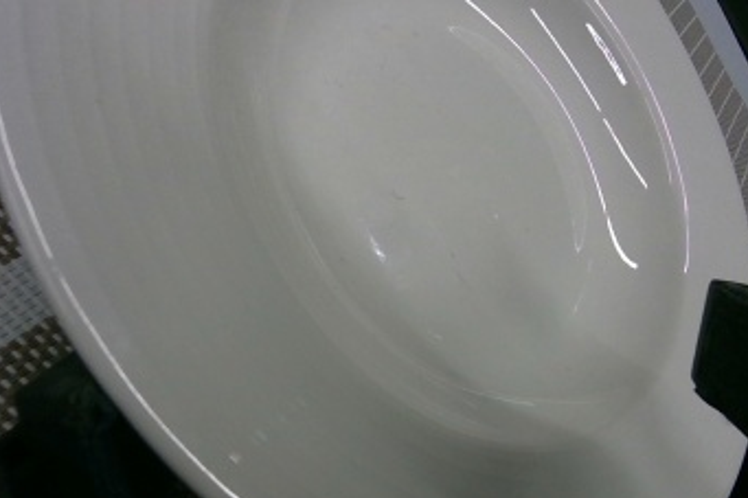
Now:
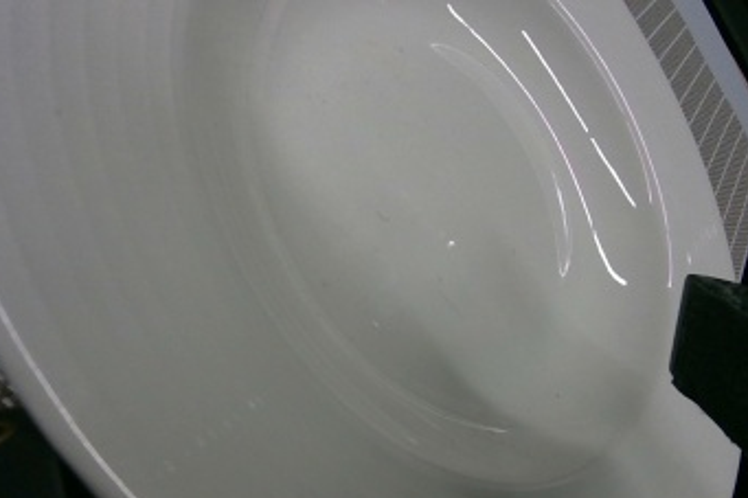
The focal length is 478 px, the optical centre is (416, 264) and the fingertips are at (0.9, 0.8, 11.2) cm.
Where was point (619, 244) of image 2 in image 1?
[632, 228]
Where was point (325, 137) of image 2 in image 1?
[343, 118]
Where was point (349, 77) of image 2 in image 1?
[367, 60]
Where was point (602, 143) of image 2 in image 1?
[616, 126]
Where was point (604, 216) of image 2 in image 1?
[617, 199]
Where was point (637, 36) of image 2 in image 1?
[667, 27]
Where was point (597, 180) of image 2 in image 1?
[611, 162]
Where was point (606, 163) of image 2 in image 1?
[619, 145]
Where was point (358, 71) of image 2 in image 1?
[376, 53]
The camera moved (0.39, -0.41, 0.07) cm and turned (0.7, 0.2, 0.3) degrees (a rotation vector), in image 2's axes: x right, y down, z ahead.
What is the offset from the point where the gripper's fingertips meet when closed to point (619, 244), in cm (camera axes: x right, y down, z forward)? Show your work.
Match in image 1: (632, 228)
Lens distortion: small
Without the rotation = (632, 228) rotated by (-0.7, -0.2, -0.3) degrees = (630, 233)
Parallax in x = 630 − 619 = 11 px
Pixels from centre = 630 − 416 = 214 px
Depth = (focal length × move right − pixels from centre × move ahead) / parallax = (478 × 0.39 − 214 × 0.07) / 11 = (186.42 − 14.98) / 11 = 171.44 / 11 = 15.6 cm
Right of the camera = (x − centre x) × depth / focal length = (619 − 416) × 15.6 / 478 = 6.6 cm
Down from the camera = (y − centre y) × depth / focal length = (244 − 264) × 15.6 / 478 = -0.7 cm
From the fingertips = (right, down, depth) − fingertips = (6.6, -0.7, 15.6) − (0.9, 0.8, 11.2) = (5.7, -1.5, 4.4) cm
Would the fingertips close on that exact spot? no
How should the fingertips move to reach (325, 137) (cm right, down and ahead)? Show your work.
Match in image 1: (343, 118)
Lens distortion: small
Without the rotation = (343, 118) rotated by (-0.7, -0.2, -0.3) degrees = (341, 125)
Parallax in x = 341 − 325 = 16 px
Pixels from centre = 341 − 416 = -75 px
Depth = (focal length × move right − pixels from centre × move ahead) / parallax = (478 × 0.39 − (-75) × 0.07) / 16 = (186.42 − (-5.25)) / 16 = 191.67 / 16 = 12.0 cm
Right of the camera = (x − centre x) × depth / focal length = (325 − 416) × 12.0 / 478 = -2.3 cm
Down from the camera = (y − centre y) × depth / focal length = (137 − 264) × 12.0 / 478 = -3.2 cm
From the fingertips = (right, down, depth) − fingertips = (-2.3, -3.2, 12.0) − (0.9, 0.8, 11.2) = (-3.2, -4.0, 0.8) cm
Would the fingertips close on that exact spot? no
